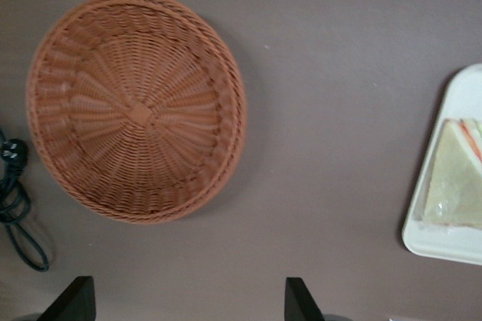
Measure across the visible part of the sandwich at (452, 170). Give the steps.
Real size ≈ 15.0 cm
Opposite edges: (452, 119), (452, 225)
Apparent size = 225 - 119 = 106 px
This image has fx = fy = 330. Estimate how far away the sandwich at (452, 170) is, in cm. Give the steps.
Distance = focal length × real size / apparent size = 330 × 15.0 / 106 = 46.7 cm
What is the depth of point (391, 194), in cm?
46.2
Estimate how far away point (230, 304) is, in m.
0.539
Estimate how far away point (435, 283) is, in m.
0.491
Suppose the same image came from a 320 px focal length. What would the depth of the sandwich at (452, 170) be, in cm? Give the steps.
Distance = focal length × real size / apparent size = 320 × 15.0 / 106 = 45.3 cm
